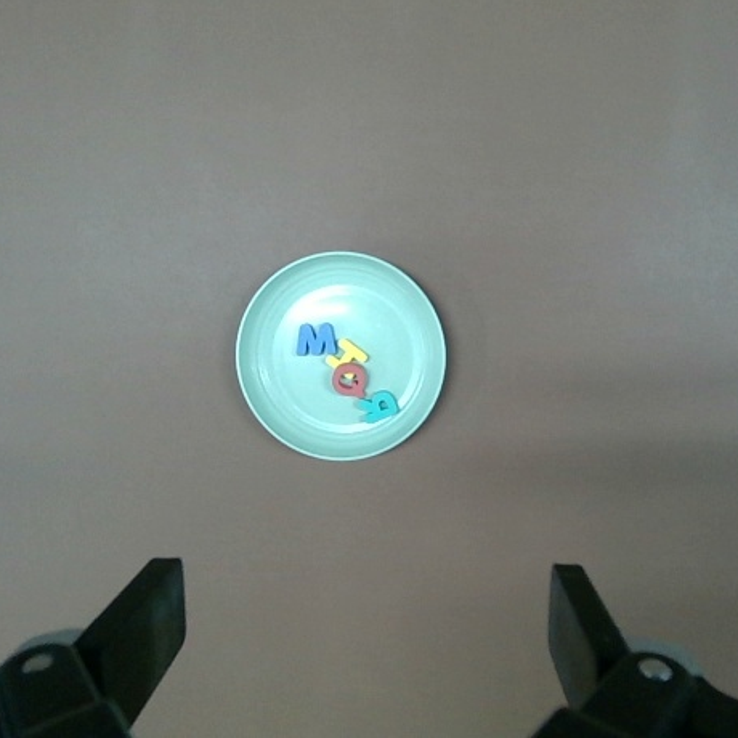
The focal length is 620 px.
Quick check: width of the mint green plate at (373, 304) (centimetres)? 19.9
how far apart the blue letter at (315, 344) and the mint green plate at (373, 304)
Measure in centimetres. 6.8
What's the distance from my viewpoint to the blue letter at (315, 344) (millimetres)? 605
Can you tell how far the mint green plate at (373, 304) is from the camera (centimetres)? 60.6
